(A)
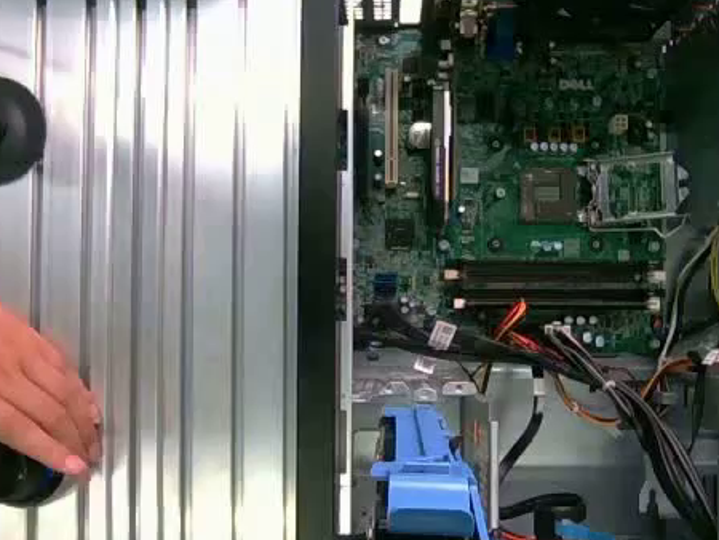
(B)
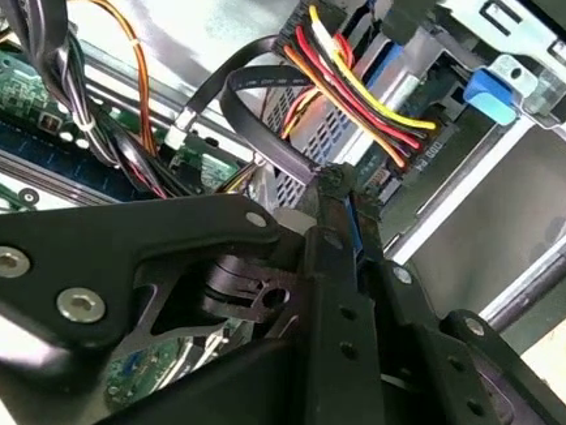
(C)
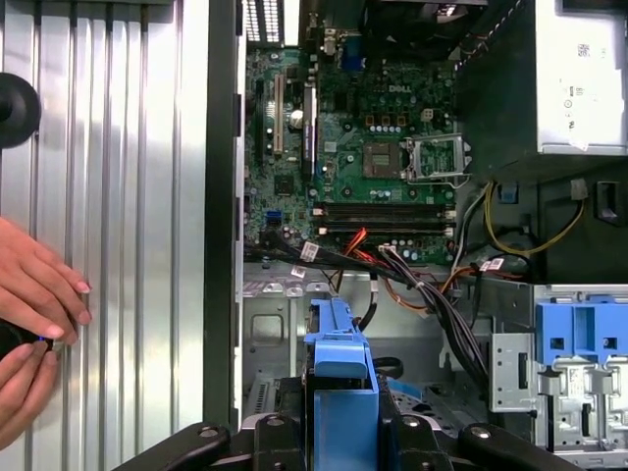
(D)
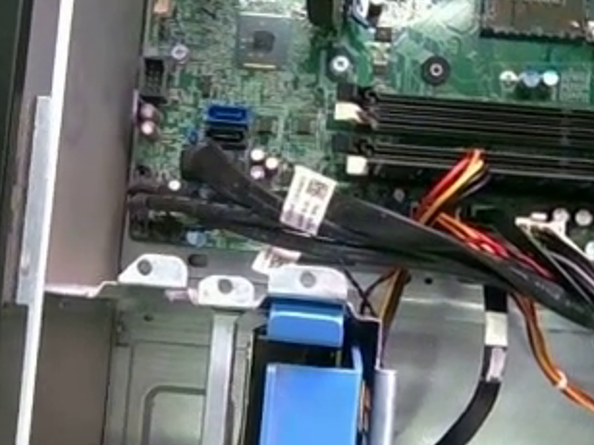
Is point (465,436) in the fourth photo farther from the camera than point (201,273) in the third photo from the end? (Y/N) Y
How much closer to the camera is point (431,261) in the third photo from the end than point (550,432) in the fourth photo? 4.2 centimeters
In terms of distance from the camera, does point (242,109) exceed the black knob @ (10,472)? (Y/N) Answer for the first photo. Y
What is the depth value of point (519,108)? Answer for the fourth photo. 30.9 centimeters
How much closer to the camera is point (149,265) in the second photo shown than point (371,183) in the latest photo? 21.7 centimeters
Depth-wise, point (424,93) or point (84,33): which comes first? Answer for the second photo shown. point (424,93)
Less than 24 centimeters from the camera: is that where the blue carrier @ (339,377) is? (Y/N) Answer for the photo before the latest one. Y
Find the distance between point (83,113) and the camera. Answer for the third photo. 44.2 centimeters
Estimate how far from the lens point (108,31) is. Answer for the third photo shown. 44.6 centimeters
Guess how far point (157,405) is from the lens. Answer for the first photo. 48.8 centimeters
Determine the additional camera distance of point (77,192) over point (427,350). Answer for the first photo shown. 10.1 centimeters
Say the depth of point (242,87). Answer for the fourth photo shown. 31.6 centimeters
